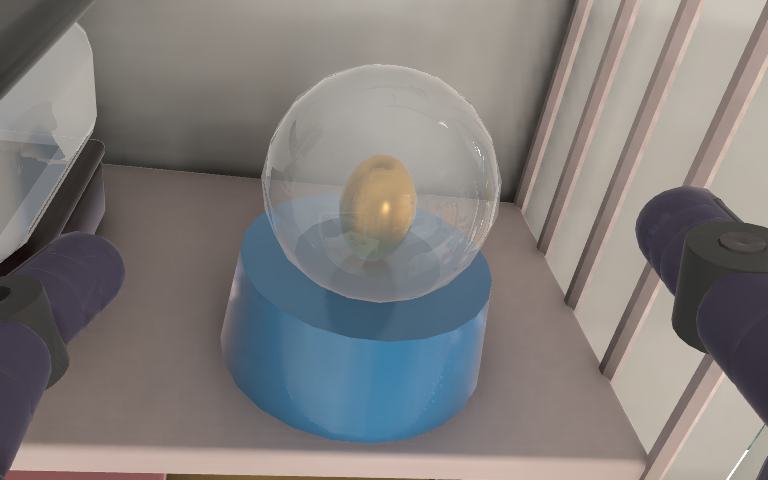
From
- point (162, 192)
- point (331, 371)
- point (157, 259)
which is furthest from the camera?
point (162, 192)

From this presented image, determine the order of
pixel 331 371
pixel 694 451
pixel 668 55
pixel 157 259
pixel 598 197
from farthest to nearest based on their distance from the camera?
pixel 694 451 → pixel 598 197 → pixel 157 259 → pixel 668 55 → pixel 331 371

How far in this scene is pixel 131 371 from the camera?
173mm

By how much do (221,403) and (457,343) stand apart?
61mm

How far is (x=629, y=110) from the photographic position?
0.899 feet

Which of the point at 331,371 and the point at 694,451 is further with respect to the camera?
the point at 694,451

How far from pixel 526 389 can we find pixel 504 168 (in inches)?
4.62

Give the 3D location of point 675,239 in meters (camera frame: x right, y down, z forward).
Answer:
(0.052, 0.000, 0.120)

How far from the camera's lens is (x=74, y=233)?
13.3cm

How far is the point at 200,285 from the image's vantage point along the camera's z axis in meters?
0.207

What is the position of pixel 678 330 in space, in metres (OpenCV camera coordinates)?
(0.051, 0.016, 0.117)

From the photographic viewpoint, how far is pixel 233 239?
0.230 metres

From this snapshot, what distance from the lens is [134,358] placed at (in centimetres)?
17.7

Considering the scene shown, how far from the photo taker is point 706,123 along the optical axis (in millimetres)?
281

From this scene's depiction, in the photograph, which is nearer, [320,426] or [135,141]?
[320,426]

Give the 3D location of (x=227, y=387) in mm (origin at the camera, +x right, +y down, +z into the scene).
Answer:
(-41, 38, 174)

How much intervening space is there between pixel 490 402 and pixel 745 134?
0.184 m

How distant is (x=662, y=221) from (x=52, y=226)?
0.147 metres

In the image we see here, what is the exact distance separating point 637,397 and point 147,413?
11.50 inches

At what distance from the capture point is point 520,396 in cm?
18.9

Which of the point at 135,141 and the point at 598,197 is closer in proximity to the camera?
the point at 135,141

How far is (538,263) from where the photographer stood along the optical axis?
24.9 cm

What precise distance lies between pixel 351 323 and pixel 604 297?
0.681ft
